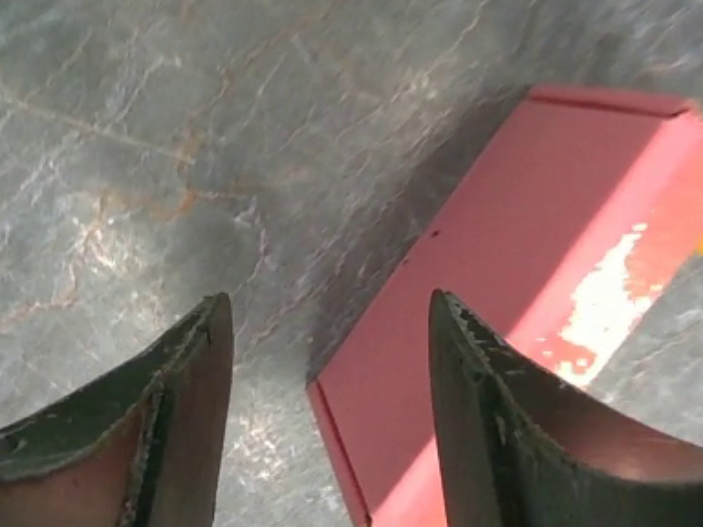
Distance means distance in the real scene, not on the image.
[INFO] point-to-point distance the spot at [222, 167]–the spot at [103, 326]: 2.6 inches
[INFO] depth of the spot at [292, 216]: 9.3 inches
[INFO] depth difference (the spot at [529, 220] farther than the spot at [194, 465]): 3.3 inches
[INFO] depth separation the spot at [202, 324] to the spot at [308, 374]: 5.0 inches
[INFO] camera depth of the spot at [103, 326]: 9.2 inches
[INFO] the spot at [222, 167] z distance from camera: 9.0 inches
